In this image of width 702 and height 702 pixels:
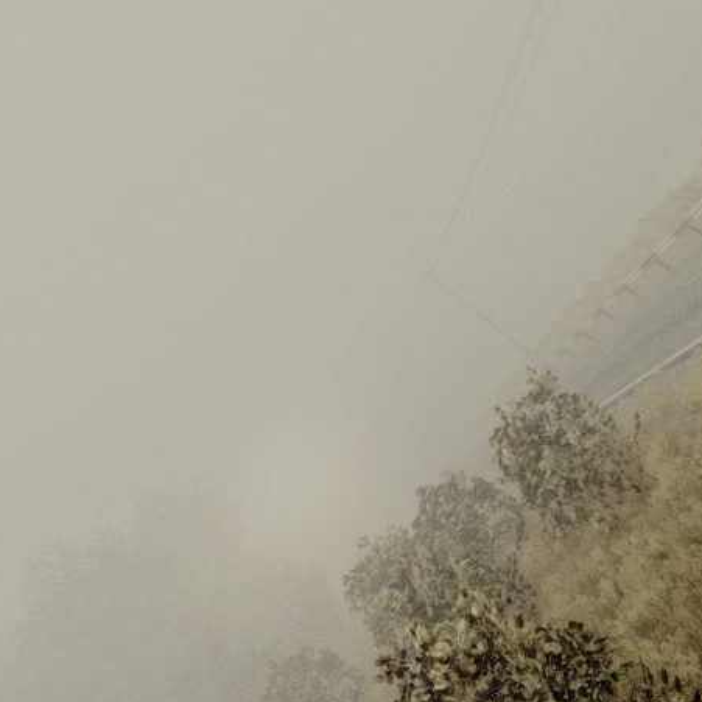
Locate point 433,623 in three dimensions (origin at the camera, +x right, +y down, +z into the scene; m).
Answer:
(1.66, 5.38, 9.64)

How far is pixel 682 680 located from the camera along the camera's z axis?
482 cm

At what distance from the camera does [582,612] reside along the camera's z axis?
737 cm

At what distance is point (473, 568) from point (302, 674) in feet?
42.6

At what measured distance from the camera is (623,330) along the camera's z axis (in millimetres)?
18139

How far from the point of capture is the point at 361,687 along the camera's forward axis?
19.0m

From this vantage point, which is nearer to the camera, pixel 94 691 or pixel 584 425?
pixel 584 425

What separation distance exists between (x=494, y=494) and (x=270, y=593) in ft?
89.4

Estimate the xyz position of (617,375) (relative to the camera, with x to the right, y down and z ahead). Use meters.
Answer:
(8.33, 0.80, 15.04)

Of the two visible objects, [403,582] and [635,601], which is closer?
[635,601]

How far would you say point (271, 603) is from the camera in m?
34.7

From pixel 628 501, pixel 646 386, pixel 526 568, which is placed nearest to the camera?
pixel 628 501

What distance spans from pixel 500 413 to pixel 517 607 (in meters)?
3.74

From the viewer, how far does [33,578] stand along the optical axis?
84.0ft

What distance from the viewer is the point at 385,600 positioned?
12.8 meters

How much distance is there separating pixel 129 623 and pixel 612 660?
94.3ft

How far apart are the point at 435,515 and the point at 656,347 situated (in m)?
7.66

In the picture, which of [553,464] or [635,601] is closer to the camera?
[635,601]

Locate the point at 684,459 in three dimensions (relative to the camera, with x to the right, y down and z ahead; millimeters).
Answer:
(5639, 1847, 8060)

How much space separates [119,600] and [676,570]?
2857 centimetres

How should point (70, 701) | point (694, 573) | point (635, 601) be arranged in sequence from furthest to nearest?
1. point (70, 701)
2. point (635, 601)
3. point (694, 573)
